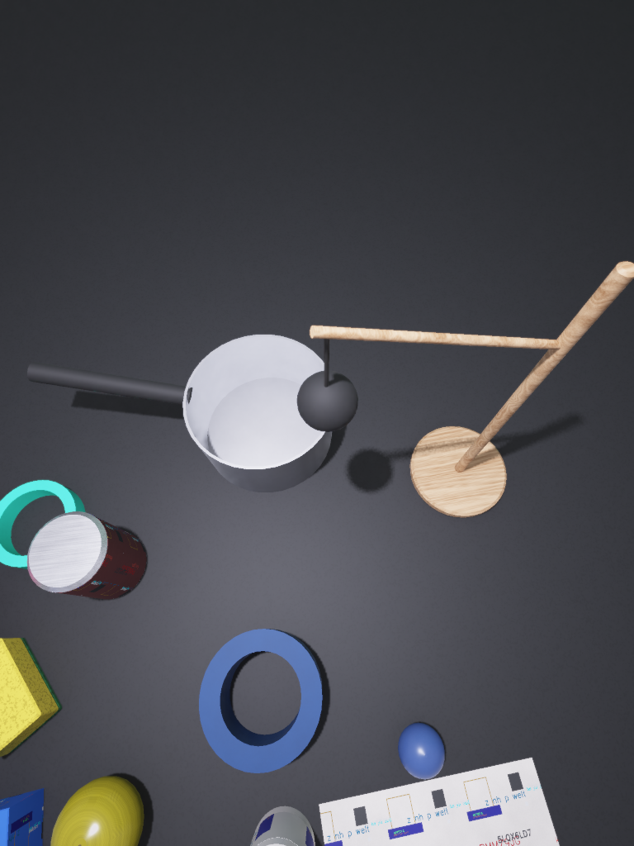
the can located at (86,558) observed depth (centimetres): 40.8
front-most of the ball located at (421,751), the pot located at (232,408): ball
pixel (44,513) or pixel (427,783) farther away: pixel (44,513)
